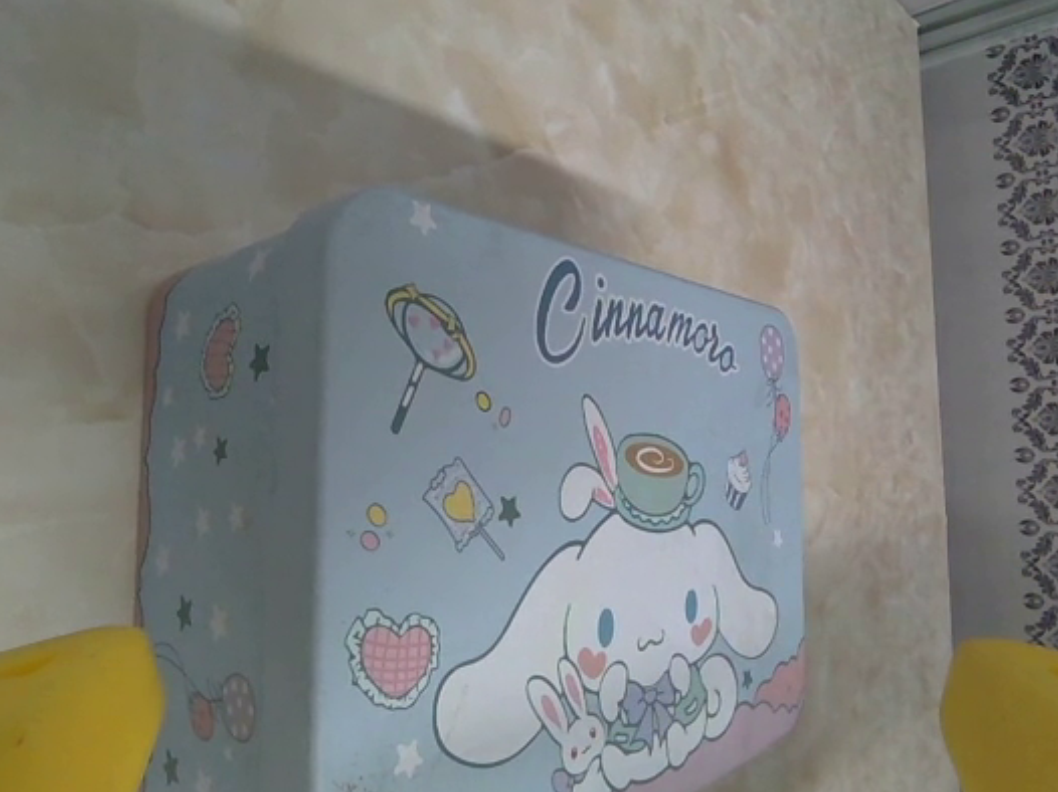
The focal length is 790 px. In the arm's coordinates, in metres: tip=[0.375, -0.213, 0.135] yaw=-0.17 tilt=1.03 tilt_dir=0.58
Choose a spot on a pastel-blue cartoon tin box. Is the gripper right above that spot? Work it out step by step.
Pastel-blue cartoon tin box: pixel (521, 561)
Where the gripper would land: (319, 633)
Error right in the image ≈ 0.042 m
Error up in the image ≈ 0.010 m
Image right, in the arm's axes = (cos(yaw), sin(yaw)) = (cos(-0.17), sin(-0.17)) = (0.986, -0.169)
Image up, in the arm's axes = (-sin(yaw), cos(yaw)) = (0.169, 0.986)
Move = error right × image right + error up × image up = 0.042 × (0.986, -0.169) + 0.010 × (0.169, 0.986) = (0.043, 0.003) m
Target = tip + move = (0.375, -0.213) + (0.043, 0.003) = (0.418, -0.210) m
Distance to move = √(0.043² + 0.003²) = 0.043 m
Lined up (within 0.02 m)? 0.043 ≥ 0.02, so no
